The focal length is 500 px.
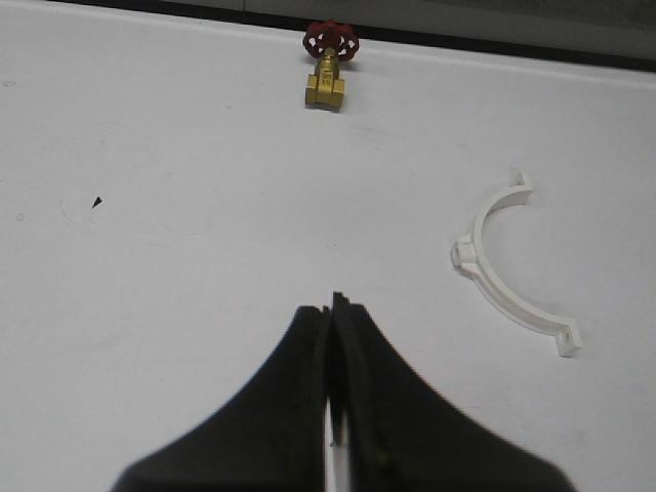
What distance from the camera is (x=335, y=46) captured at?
0.47 metres

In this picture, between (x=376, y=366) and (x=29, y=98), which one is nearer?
(x=376, y=366)

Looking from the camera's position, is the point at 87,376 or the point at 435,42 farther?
the point at 435,42

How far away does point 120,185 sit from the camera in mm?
388

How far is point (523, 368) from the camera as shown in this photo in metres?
0.35

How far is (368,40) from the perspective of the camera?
0.52 metres

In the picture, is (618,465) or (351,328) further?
(618,465)

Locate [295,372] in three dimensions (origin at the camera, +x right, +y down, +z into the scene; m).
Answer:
(-0.006, 0.026, 0.089)

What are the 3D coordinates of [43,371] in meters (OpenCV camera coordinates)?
(-0.173, 0.090, 0.307)

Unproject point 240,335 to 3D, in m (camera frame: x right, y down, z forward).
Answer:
(-0.059, 0.075, 0.335)

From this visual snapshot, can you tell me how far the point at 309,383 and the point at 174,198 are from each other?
32.7cm

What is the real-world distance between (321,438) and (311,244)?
312 millimetres

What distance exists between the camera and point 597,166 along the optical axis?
18.08 inches

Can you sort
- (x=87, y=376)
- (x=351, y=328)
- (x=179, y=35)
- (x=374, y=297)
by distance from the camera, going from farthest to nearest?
(x=179, y=35)
(x=374, y=297)
(x=87, y=376)
(x=351, y=328)

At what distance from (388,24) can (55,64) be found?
31.7cm

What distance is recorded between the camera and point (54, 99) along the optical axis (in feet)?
1.40

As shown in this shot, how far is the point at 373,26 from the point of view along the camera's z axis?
51.9cm

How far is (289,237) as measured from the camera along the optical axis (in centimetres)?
38.1

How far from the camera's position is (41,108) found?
0.42 metres

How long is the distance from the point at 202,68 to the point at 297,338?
416 millimetres

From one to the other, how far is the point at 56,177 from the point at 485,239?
33.5 centimetres

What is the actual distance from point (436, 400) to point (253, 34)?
0.49m

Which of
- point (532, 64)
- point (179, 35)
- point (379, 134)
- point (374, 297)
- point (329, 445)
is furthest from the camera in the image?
point (532, 64)
